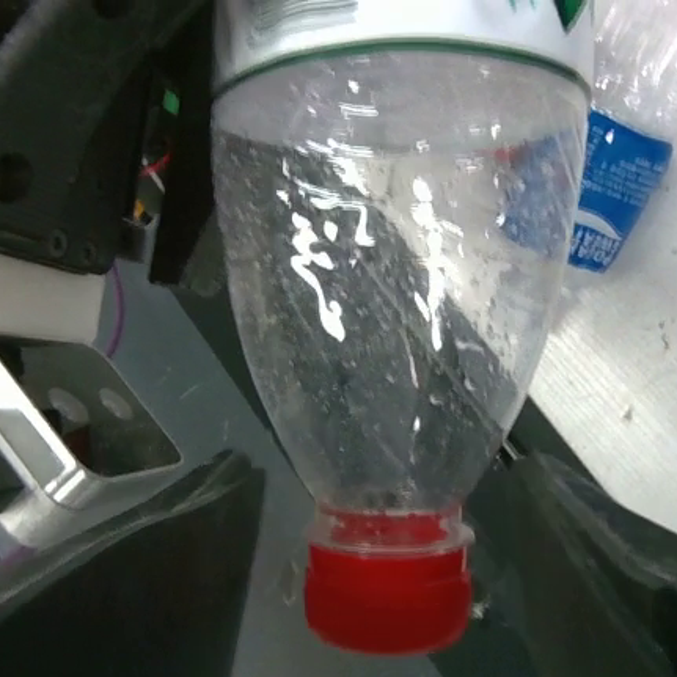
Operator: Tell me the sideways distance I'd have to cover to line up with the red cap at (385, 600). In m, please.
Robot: 0.001 m to the right
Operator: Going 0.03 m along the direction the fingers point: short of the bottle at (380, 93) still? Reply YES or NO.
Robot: NO
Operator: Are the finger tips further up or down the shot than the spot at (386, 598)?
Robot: up
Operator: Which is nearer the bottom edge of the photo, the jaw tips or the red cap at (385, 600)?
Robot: the red cap at (385, 600)
